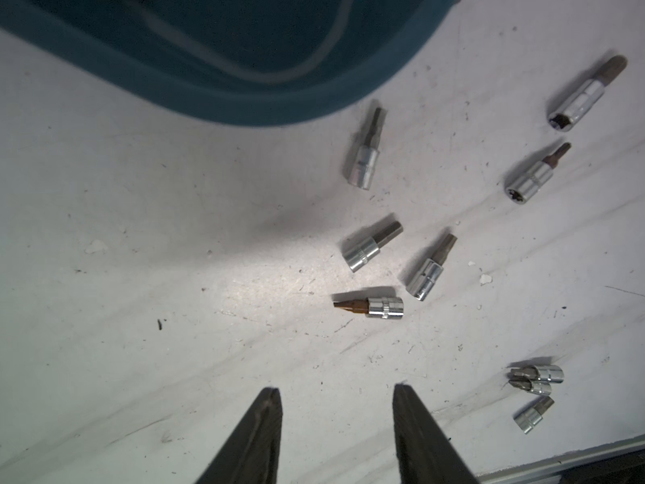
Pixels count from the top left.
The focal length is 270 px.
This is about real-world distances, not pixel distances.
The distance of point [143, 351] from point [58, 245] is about 61 millimetres.
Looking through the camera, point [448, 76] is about 120 millimetres away.
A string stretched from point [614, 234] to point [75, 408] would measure 329 millimetres.
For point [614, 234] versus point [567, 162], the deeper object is point [614, 234].
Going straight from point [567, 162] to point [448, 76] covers 85 millimetres.
